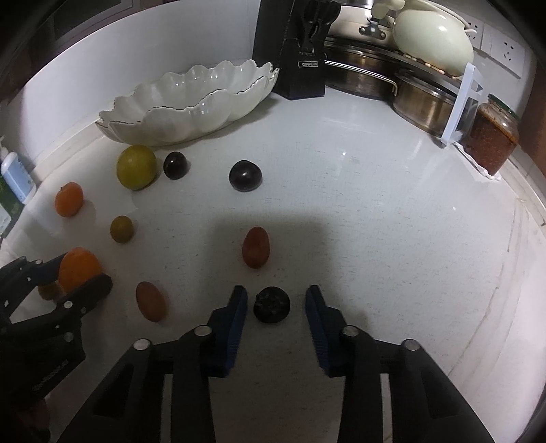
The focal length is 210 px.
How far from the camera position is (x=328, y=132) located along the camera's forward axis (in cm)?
24.8

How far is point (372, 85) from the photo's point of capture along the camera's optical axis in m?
0.328

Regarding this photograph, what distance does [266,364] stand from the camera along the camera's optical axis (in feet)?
0.343

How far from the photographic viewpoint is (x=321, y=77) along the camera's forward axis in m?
0.302

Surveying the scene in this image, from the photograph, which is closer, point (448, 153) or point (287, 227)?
point (287, 227)

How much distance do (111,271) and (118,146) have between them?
0.251 metres

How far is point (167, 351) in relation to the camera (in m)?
0.062

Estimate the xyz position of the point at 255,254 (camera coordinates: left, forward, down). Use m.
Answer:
(0.013, 0.133, 0.013)

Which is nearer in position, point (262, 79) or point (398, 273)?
point (398, 273)

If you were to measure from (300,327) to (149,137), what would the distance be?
0.242 metres

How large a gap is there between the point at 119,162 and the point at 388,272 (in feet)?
0.872

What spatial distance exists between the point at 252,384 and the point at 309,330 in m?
0.047

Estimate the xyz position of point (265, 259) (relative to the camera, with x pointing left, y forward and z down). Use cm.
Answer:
(0.7, 13.4, 1.6)

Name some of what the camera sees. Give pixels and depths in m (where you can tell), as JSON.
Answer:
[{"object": "soap bottle", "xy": [14, 174]}, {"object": "red jar", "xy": [491, 140]}, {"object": "small dark wrinkled fruit", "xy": [272, 304], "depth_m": 0.115}, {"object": "cream pot", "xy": [433, 37]}, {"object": "black knife block", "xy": [300, 51]}]

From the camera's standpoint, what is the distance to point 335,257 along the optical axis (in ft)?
0.476

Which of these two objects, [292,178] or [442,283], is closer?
[442,283]

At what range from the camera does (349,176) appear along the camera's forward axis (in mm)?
196

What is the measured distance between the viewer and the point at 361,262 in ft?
0.467
